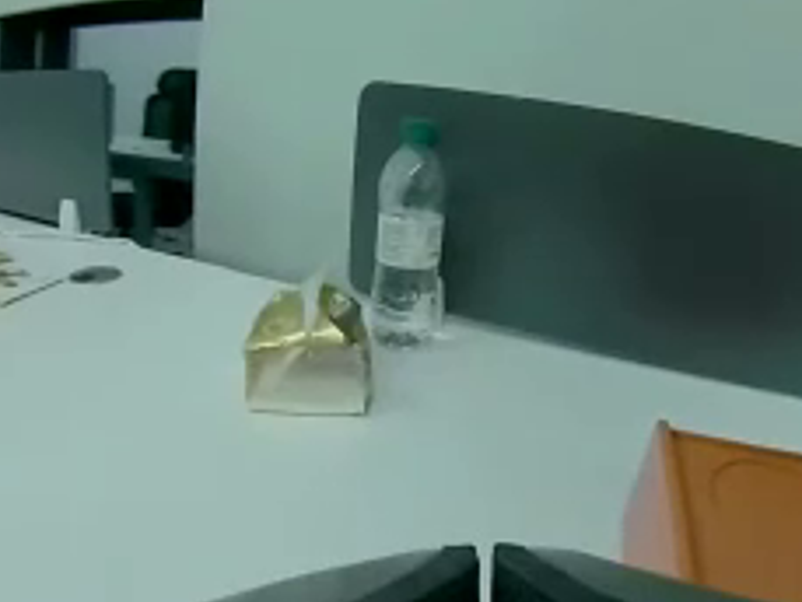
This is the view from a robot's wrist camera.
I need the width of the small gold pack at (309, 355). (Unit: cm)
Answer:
Probably around 9.1 cm.
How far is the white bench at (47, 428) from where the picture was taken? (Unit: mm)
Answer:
Roughly 314 mm from the viewpoint.
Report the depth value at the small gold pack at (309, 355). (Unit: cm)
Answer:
38.0 cm or so.
